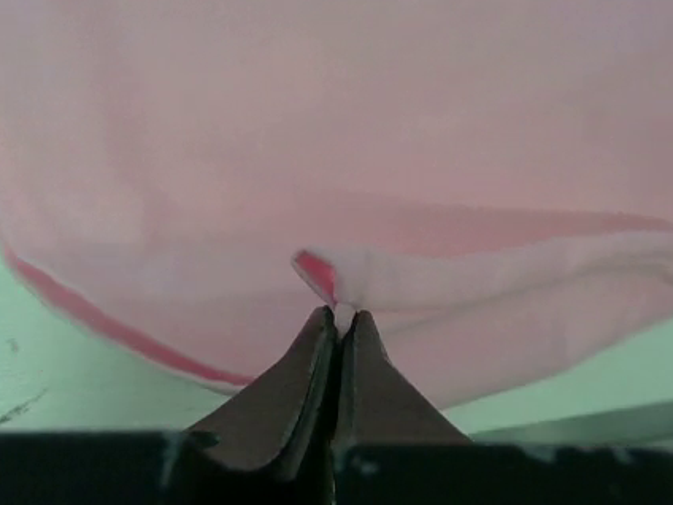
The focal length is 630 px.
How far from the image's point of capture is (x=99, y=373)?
261mm

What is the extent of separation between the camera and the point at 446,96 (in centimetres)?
28.9

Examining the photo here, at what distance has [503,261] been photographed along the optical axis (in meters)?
0.29

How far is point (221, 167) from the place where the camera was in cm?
26.8

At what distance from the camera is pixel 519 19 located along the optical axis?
0.30 m

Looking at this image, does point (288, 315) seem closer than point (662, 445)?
Yes

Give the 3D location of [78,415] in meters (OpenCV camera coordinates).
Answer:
(-0.105, 0.067, 0.260)

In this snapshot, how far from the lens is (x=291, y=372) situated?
0.334 ft

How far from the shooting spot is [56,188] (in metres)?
0.25

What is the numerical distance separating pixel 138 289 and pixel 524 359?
7.18 inches

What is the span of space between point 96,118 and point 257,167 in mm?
67

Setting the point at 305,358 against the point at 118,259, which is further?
the point at 118,259

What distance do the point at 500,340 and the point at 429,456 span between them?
0.912ft

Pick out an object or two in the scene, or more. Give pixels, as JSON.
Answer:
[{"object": "hem", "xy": [342, 278]}]

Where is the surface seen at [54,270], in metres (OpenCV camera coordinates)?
(-0.111, 0.007, 0.251)

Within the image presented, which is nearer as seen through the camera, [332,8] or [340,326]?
[340,326]

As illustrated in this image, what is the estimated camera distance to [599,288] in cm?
31.0

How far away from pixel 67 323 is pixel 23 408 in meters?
0.04
